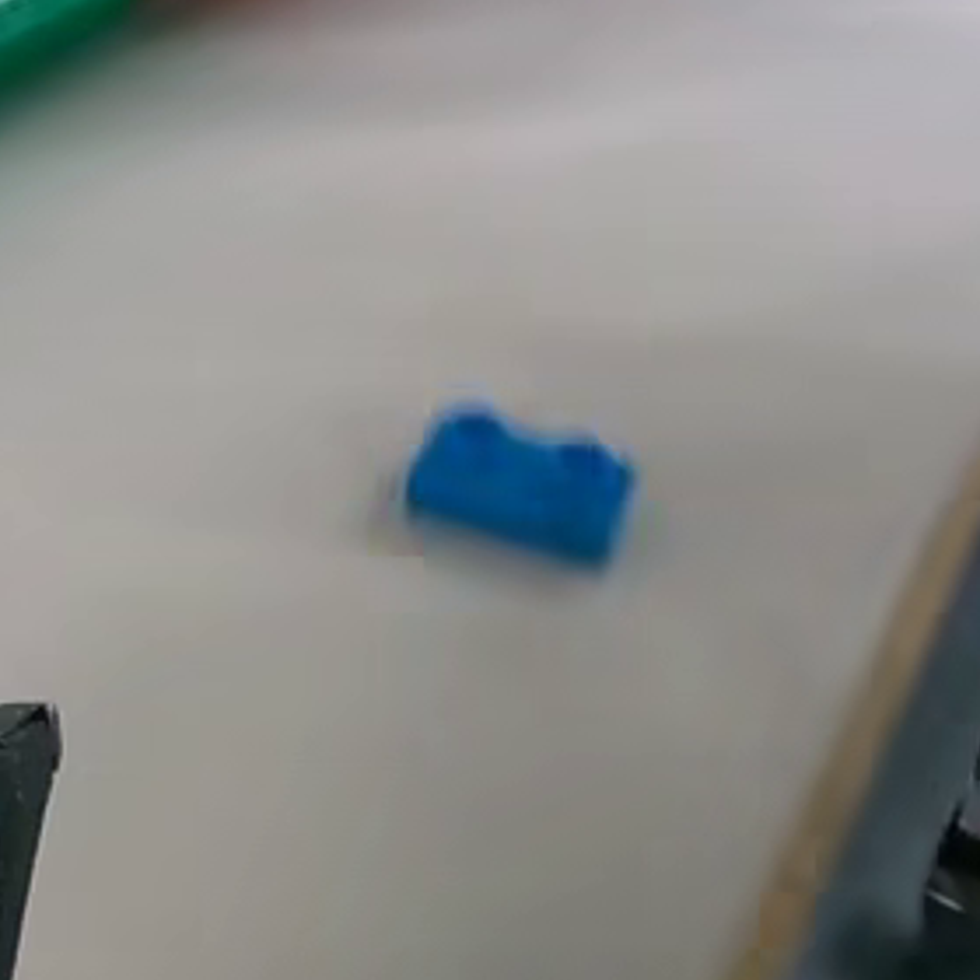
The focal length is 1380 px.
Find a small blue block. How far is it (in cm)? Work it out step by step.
Pixel: (498, 477)
Opposite edges: (420, 449), (623, 513)
Size in pixels = √((623 - 420)² + (513 - 449)²) = 213 px
True size ≈ 3.2 cm
Distance = focal length × true size / size in pixels = 1380 × 3.2 / 213 = 20.7 cm
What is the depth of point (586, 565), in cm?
20.4
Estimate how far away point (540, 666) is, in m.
0.19
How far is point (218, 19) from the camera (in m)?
0.32
